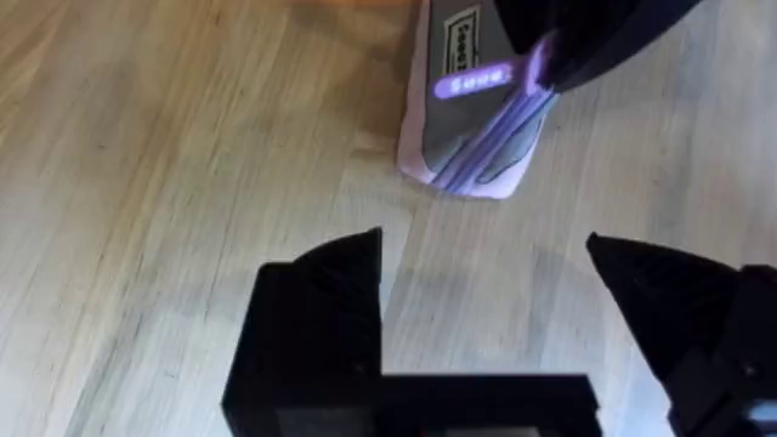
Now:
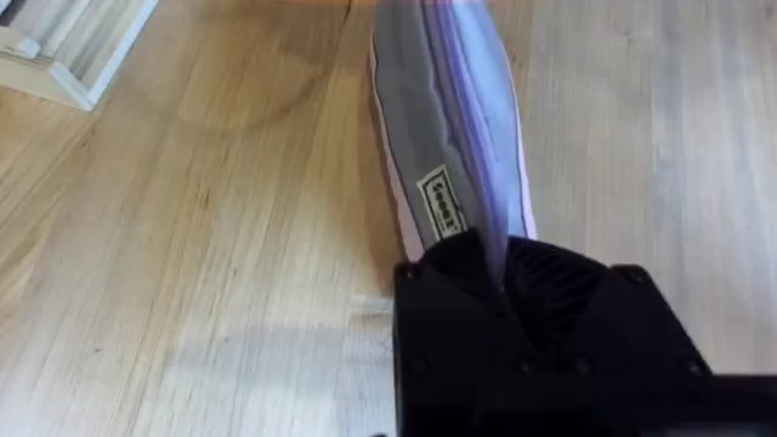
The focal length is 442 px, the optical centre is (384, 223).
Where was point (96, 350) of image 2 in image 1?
[101, 147]
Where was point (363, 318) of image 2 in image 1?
[366, 154]
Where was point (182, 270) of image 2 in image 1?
[189, 82]
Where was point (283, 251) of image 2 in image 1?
[291, 78]
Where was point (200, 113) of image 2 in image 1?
out of view
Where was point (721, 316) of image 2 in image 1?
[721, 198]
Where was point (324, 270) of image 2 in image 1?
[331, 101]
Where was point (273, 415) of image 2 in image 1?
[268, 229]
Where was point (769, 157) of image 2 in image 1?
out of view
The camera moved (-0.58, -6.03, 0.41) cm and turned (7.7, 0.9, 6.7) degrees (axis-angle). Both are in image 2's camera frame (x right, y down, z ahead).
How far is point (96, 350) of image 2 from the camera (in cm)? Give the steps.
Match in image 1: (101, 147)
Lens distortion: small
Corrected for the turn = (101, 147) rotated by (-7.7, -0.9, -6.7) degrees = (90, 240)
Shift in y = 240 − 350 = -110 px
Pixels from centre = 240 − 223 = 17 px
Depth = (focal length × move down − pixels from centre × move ahead) ÷ shift = (442 × (-6.03) − 17 × 0.41) ÷ (-110) = (-2665.26 − 6.97) ÷ (-110) = -2672.23 ÷ (-110) = 24.3 cm
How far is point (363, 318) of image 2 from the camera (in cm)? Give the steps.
Match in image 1: (366, 154)
Lens distortion: small
Corrected for the turn = (366, 154) rotated by (-7.7, -0.9, -6.7) degrees = (355, 217)
Shift in y = 217 − 318 = -101 px
Pixels from centre = 217 − 223 = -6 px
Depth = (focal length × move down − pixels from centre × move ahead) ÷ shift = (442 × (-6.03) − (-6) × 0.41) ÷ (-101) = (-2665.26 − (-2.46)) ÷ (-101) = -2662.8 ÷ (-101) = 26.4 cm
